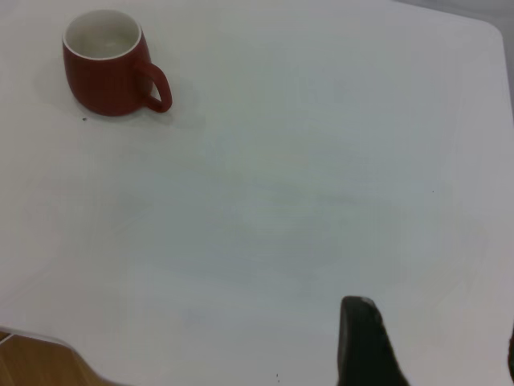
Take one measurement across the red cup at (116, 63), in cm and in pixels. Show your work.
Real span ~ 9.3 cm
Edges: (65, 74), (150, 57)
Apparent span = sqrt((150 - 65)**2 + (74 - 57)**2) = 87 px
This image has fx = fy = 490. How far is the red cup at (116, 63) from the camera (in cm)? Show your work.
Depth = focal length * real span / apparent span = 490 * 9.3 / 87 = 52.4 cm
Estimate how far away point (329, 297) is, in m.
0.493
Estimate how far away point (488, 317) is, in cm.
49.7
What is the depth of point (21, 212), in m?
0.511
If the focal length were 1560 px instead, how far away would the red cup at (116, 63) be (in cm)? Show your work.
Depth = focal length * real span / apparent span = 1560 * 9.3 / 87 = 166.8 cm
